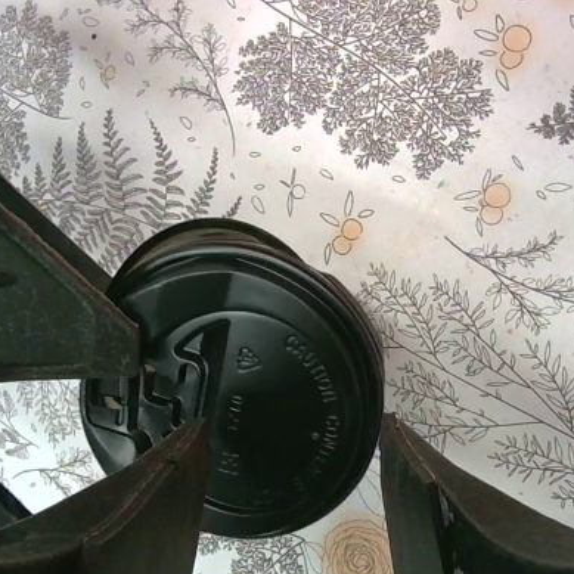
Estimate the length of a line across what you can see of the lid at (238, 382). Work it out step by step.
Physical size ≈ 7.4 cm
Endpoints: (138, 323), (369, 460)
Size in the image = √((369 - 138)² + (460 - 323)²) = 269 px
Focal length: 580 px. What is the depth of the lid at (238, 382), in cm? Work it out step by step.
Depth = focal length · physical size / size in the image = 580 · 7.4 / 269 = 16.0 cm
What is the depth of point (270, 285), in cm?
14.8
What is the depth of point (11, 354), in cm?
13.5
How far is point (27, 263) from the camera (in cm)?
13.2
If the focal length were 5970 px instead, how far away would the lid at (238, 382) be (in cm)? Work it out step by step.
Depth = focal length · physical size / size in the image = 5970 · 7.4 / 269 = 164.2 cm
